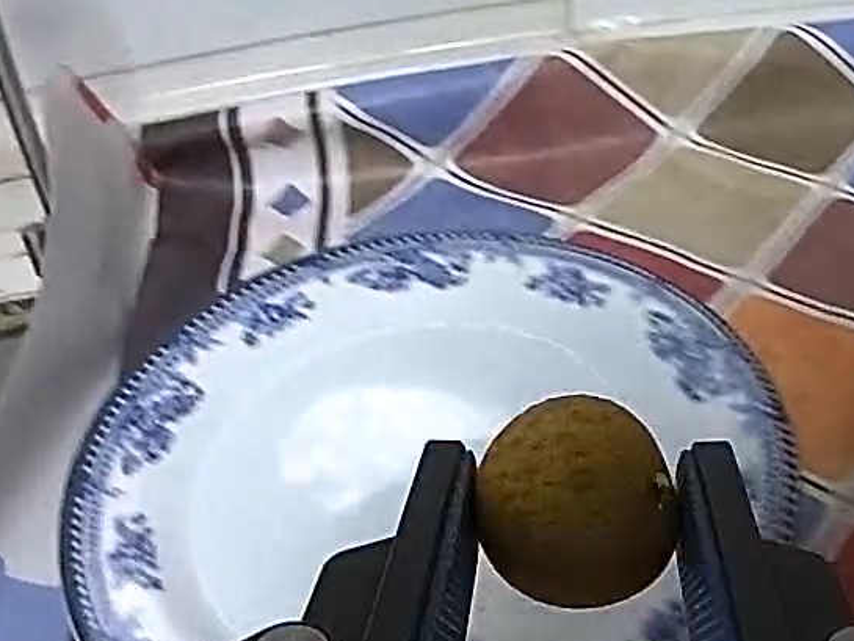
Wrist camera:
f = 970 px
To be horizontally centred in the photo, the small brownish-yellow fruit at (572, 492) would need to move left.
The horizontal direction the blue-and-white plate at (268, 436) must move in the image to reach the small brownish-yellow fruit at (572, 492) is right.
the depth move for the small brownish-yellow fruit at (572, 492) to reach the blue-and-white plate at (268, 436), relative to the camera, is farther
